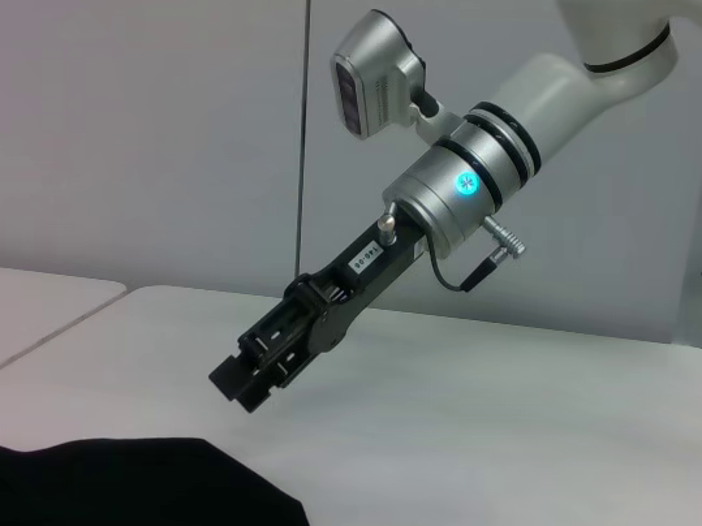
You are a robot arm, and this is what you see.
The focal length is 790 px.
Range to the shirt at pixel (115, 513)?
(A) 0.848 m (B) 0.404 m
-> B
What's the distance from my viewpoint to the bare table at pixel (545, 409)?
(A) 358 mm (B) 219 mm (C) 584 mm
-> C
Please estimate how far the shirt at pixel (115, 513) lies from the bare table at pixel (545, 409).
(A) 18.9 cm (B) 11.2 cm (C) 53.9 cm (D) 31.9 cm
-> D
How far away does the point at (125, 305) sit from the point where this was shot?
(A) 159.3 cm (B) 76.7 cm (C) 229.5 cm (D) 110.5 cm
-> B
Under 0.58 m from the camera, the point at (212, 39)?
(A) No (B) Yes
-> A
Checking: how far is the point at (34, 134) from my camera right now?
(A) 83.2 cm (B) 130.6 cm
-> A
